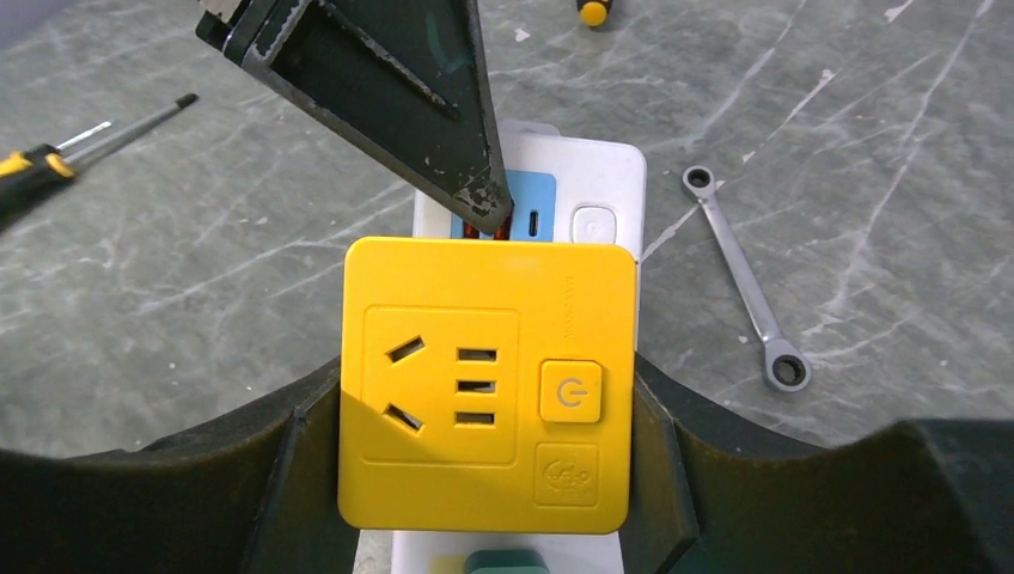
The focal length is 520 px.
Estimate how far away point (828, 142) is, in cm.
31.5
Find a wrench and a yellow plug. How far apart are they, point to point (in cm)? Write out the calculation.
Wrench: pixel (787, 365), depth ≈ 26.7 cm
Yellow plug: pixel (487, 325), depth ≈ 10.1 cm
Difference in the image plane ≈ 15.0 cm
Depth difference = 26.7 - 10.1 = 16.6 cm
Straight-line distance = sqrt(difference in the image plane^2 + depth difference^2) = sqrt(15.0^2 + 16.6^2) = 22.4 cm
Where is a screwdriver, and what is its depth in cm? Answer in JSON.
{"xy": [36, 170], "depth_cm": 35.1}
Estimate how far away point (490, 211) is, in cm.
16.5
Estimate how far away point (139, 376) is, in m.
0.304
